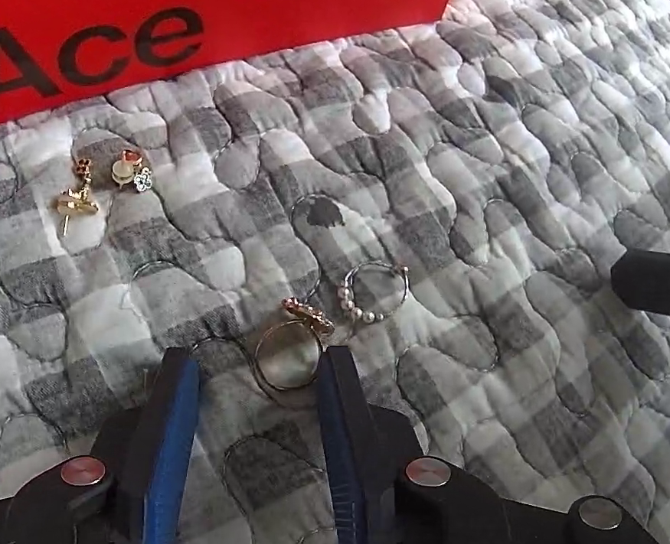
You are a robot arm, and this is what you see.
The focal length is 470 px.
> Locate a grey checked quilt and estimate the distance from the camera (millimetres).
column 491, row 157, 173 mm
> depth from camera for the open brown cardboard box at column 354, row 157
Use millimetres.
No open brown cardboard box in view, so I can't say.
